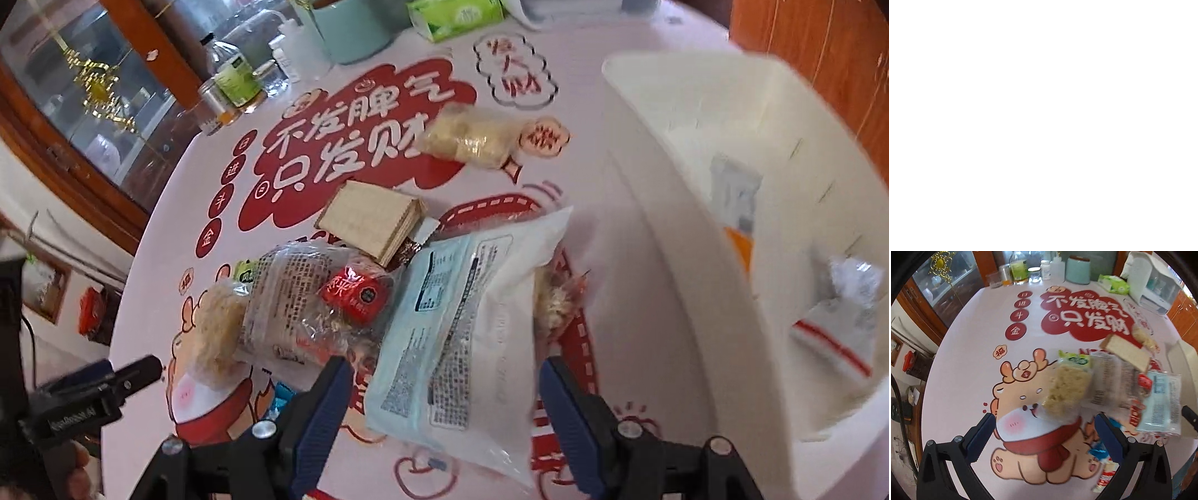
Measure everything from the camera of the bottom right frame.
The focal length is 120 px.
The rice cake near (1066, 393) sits 0.169 metres from the camera.
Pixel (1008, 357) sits 0.234 metres from the camera.
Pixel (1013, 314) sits 0.284 metres from the camera.
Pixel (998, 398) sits 0.204 metres from the camera.
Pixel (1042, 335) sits 0.249 metres from the camera.
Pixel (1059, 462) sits 0.161 metres from the camera.
